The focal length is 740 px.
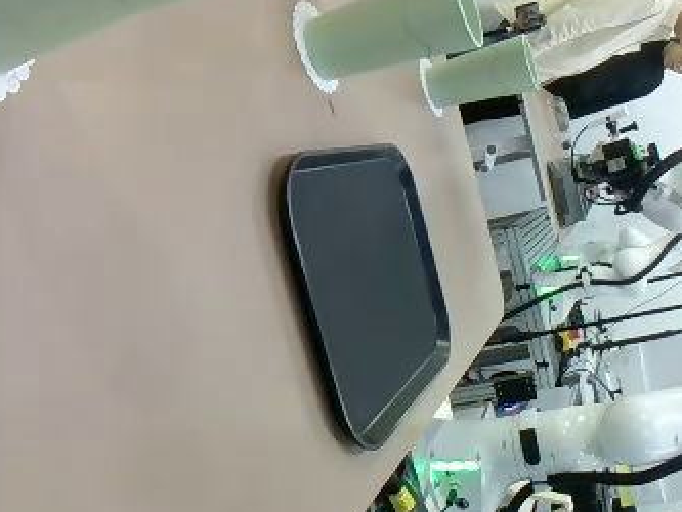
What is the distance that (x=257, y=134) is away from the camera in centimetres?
58.1

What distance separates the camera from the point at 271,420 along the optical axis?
0.51 metres

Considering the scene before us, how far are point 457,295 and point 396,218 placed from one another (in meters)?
0.22

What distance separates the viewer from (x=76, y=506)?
13.05 inches

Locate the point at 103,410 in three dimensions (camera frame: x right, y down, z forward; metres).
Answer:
(-0.125, 0.078, 0.366)

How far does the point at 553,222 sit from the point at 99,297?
236.5cm

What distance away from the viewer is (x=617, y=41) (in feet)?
8.53

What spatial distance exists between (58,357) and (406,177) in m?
0.58

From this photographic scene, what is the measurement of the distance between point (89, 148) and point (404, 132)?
57.9 centimetres

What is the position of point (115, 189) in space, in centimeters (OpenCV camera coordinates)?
(-13.0, -3.9, 41.2)

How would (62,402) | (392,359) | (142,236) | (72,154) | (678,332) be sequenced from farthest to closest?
(678,332) > (392,359) > (142,236) > (72,154) > (62,402)

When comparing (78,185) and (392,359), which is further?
(392,359)

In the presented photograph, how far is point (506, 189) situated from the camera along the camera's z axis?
10.228 feet

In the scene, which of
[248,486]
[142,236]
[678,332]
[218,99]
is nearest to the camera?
[142,236]

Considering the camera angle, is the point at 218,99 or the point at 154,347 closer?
the point at 154,347

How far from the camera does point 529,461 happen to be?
1.10 meters

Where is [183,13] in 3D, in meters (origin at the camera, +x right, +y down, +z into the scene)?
(-0.116, -0.176, 0.511)

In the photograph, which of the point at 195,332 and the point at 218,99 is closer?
the point at 195,332

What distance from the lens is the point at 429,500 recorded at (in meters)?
1.09

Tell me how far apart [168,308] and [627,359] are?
9.365 feet

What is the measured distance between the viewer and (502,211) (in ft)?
10.31

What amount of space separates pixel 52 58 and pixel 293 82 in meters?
0.30

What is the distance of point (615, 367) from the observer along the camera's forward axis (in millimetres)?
2955
